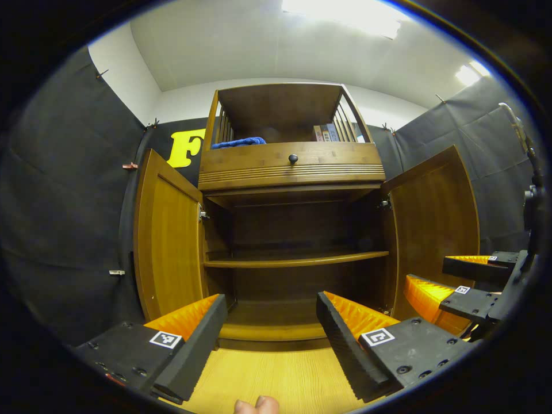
The estimated depth of pixel (255, 142) from the camera is 0.593 m.
The 3D distance between pixel (403, 186) and pixel (206, 146) comes to 0.616 m.
The distance from the camera to pixel (309, 215) is 0.900 m.
From the viewpoint of this photo, pixel (206, 146) is 0.573 m away.
Pixel (255, 142) and pixel (323, 298) are 0.584 m apart.
